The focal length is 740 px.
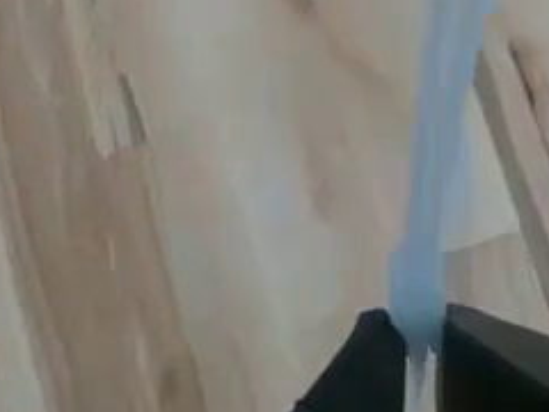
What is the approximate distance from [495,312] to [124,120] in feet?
0.476

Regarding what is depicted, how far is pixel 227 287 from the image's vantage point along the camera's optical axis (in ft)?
0.836

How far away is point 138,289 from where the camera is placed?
0.258 m

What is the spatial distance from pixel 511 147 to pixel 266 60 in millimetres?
92

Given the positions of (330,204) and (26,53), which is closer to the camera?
(330,204)

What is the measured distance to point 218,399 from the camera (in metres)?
0.249

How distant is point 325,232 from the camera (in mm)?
254

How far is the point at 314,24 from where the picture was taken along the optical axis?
26.7 cm

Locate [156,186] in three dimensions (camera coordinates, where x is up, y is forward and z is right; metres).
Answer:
(0.007, 0.263, -0.040)

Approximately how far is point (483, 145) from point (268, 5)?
92 millimetres

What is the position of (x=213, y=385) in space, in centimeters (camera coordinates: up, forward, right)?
(-6.0, 25.0, -1.9)

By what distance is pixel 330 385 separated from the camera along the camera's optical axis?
0.259ft

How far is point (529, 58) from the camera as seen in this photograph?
25.6 cm

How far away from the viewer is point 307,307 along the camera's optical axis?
251mm

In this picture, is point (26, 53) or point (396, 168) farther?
point (26, 53)

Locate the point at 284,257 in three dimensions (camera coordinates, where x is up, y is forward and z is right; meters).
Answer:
(-0.018, 0.254, 0.004)

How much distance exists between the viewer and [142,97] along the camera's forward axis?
0.269 metres

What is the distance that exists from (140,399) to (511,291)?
12.9 cm

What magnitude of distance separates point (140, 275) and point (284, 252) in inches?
1.97
